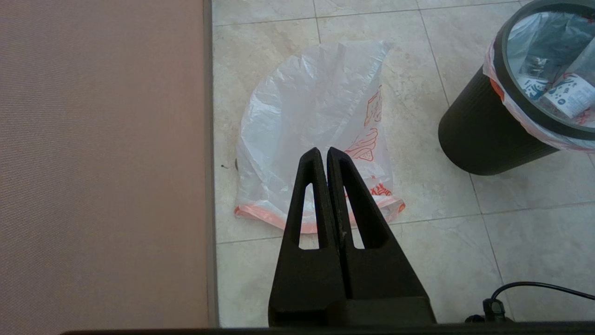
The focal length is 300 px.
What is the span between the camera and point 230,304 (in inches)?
24.61

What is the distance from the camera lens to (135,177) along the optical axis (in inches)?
14.16

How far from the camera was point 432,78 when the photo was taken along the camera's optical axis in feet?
2.760

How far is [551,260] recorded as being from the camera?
66.3 centimetres

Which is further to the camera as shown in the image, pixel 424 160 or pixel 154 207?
pixel 424 160

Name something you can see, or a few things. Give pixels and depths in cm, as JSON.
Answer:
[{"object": "pink-orange hem", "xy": [260, 216], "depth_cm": 60.2}, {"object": "small black pail", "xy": [479, 135], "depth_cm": 59.2}]

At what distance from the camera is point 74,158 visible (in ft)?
0.849

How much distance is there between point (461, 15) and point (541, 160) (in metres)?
0.501

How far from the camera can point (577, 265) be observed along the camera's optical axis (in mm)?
659

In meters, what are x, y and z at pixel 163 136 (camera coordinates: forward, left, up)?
(0.449, 0.197, 0.050)

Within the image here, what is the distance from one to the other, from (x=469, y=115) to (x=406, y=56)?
0.351 metres

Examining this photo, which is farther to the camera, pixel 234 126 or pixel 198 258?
pixel 234 126

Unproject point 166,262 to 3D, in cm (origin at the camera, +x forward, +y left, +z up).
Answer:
(41.7, 17.9, -12.7)

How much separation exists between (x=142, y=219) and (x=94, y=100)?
0.147 meters

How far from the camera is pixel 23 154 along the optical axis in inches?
8.30

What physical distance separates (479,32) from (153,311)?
107.3 cm

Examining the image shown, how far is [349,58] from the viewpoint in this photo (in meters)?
0.466

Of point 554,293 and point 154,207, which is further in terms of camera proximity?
point 554,293
